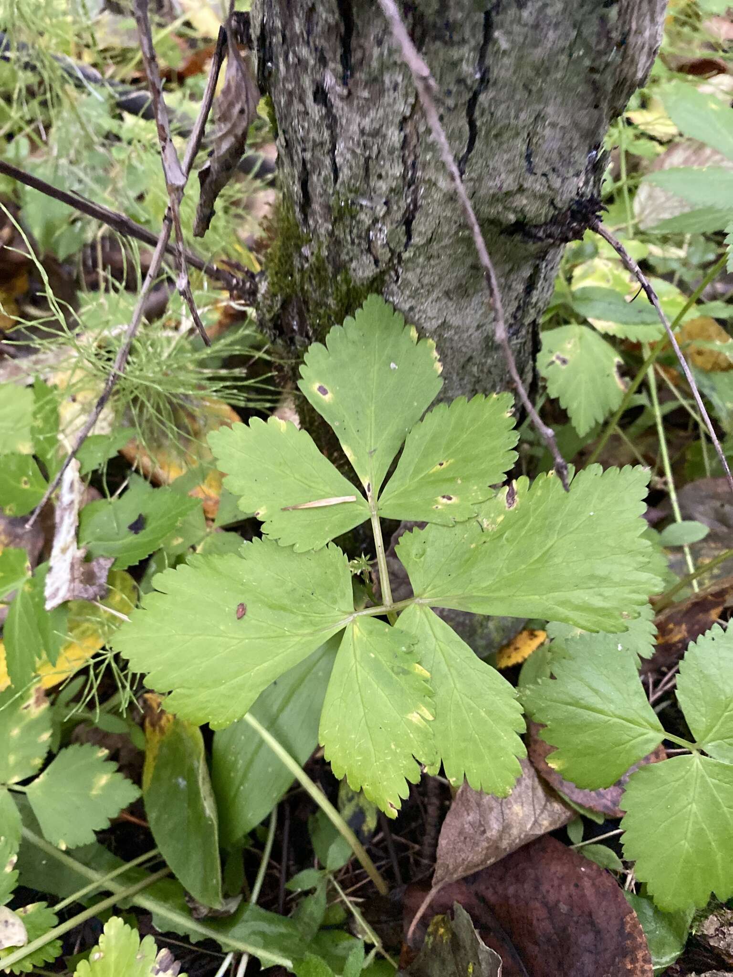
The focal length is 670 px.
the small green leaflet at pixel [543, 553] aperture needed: 4.3 cm
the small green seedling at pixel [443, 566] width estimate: 16.6 cm
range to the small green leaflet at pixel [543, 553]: 20.5 cm
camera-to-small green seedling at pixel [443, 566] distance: 21.4 cm
